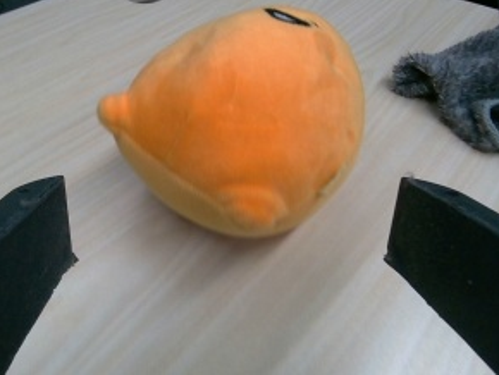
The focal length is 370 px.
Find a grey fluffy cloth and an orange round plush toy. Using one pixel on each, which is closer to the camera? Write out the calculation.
Grey fluffy cloth: pixel (492, 92), depth ≈ 28.9 cm
Orange round plush toy: pixel (245, 117), depth ≈ 16.1 cm
Compare the depths: 16.1 < 28.9
Answer: orange round plush toy
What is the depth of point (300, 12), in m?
0.191
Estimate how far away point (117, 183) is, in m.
0.259
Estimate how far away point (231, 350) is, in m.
0.185
